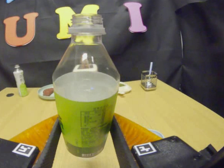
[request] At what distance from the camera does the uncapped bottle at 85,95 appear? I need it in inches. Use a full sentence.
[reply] In this image, the depth of the uncapped bottle at 85,95 is roughly 3.7 in.
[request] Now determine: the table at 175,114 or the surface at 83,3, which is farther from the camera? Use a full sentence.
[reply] Comparing the table at 175,114 with the surface at 83,3, the object at greater depth is the surface at 83,3.
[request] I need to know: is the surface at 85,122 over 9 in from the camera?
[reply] no
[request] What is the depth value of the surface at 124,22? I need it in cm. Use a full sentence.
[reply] From the viewpoint of this photo, the surface at 124,22 is 79.4 cm away.
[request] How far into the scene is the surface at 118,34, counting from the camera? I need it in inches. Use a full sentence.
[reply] The z-distance from the camera to the surface at 118,34 is 32.1 in.
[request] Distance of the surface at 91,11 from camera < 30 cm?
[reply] no
